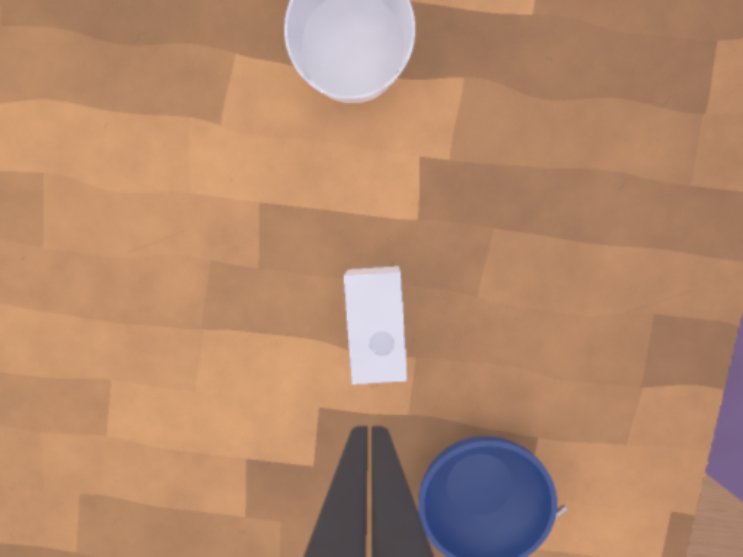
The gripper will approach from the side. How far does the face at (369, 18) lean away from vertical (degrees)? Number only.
90
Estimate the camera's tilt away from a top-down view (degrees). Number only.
8
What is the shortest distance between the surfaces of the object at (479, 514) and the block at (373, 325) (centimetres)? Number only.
6
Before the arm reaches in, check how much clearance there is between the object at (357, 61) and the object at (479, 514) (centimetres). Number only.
22
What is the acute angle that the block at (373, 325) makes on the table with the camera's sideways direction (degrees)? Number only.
86
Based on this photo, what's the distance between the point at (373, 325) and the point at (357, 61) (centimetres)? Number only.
17
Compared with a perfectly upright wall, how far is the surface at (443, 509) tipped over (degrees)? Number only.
57
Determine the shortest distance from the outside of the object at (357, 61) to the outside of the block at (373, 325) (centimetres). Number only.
10
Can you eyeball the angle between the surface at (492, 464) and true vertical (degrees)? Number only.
88
